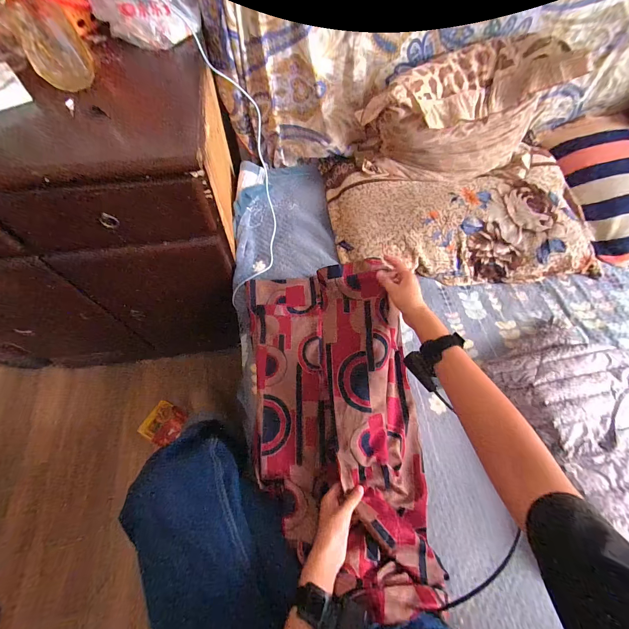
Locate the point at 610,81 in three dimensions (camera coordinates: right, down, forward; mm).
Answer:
(776, -612, 771)

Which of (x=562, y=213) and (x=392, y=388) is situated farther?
(x=562, y=213)

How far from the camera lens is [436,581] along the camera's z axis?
1.512 ft

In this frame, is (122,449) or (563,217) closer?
(563,217)

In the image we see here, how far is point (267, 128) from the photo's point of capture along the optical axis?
2.413 feet

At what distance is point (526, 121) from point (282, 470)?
0.97 m

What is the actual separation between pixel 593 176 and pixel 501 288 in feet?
1.40

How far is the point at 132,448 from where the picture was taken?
39.90 inches

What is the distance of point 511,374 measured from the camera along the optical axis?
591 millimetres

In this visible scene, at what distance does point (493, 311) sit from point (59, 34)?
3.177 feet

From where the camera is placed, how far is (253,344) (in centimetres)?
65.1

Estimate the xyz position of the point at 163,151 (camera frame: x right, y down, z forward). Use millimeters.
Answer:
(-351, -379, 682)

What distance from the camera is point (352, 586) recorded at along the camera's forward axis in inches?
15.93

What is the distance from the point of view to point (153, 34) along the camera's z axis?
530mm

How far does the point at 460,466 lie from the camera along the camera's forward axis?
0.57m

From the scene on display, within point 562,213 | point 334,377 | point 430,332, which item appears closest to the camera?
point 430,332

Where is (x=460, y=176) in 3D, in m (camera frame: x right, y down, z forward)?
(0.387, -0.366, 0.781)

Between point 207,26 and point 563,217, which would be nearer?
point 207,26

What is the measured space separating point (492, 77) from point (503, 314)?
20.87 inches

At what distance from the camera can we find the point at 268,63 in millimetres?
630

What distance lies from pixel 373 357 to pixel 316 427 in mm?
184

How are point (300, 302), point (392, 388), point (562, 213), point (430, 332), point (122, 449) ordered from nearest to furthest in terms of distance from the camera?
point (430, 332) < point (392, 388) < point (300, 302) < point (562, 213) < point (122, 449)

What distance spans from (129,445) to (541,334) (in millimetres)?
1286
